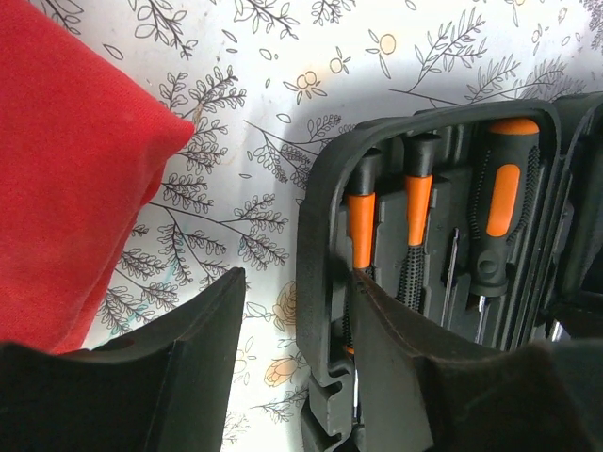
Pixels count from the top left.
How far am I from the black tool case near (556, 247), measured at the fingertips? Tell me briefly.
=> It's 181 mm.
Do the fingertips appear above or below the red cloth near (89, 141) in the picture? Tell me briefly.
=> In the picture, the fingertips are below the red cloth near (89, 141).
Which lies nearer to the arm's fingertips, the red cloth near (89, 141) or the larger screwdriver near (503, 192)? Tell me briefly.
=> That would be the red cloth.
